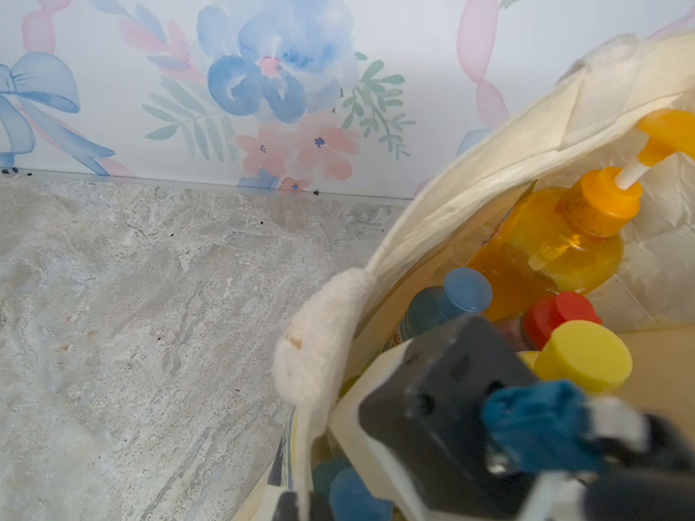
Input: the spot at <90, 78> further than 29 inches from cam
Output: No.
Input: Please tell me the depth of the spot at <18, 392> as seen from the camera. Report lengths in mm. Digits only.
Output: 313
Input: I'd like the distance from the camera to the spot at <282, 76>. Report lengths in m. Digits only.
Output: 0.410
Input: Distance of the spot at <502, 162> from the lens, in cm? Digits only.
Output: 17.2
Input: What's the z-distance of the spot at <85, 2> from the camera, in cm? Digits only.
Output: 33.3
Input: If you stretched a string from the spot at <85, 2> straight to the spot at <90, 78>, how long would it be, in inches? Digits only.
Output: 2.8
